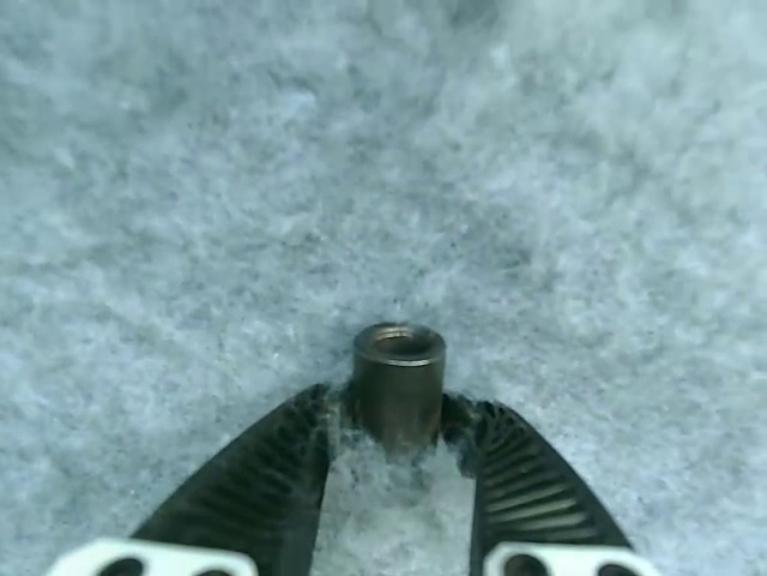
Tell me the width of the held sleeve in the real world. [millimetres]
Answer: 18
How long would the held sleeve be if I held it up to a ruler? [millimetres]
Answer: 27
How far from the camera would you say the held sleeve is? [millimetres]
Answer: 100
